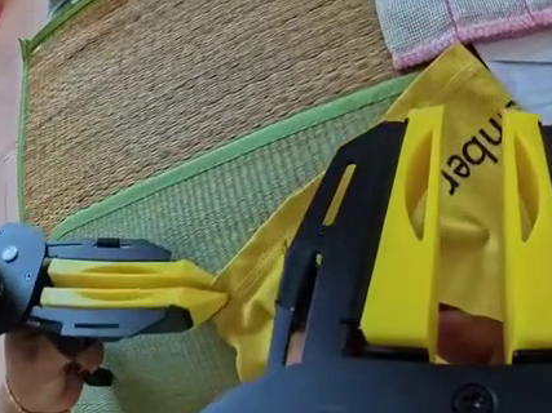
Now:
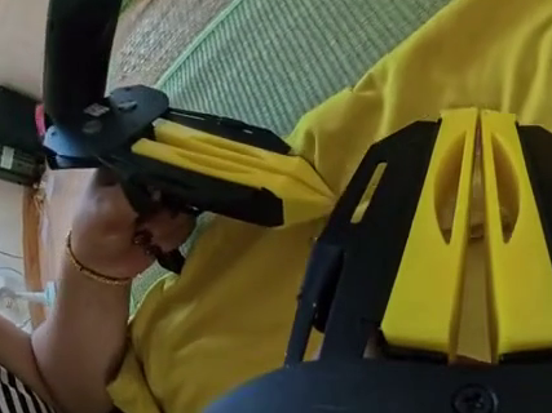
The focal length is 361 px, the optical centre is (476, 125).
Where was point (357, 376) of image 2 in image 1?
on the gripper
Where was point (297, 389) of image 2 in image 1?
on the gripper
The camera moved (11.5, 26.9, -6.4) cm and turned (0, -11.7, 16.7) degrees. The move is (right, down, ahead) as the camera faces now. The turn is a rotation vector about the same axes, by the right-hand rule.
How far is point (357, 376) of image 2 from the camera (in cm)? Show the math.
In image 1: it moves with the camera, so can't triangulate
Depth by eye: about 4.7 cm
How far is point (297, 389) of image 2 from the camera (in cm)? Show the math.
In image 1: it moves with the camera, so can't triangulate
Depth by eye: about 4.4 cm
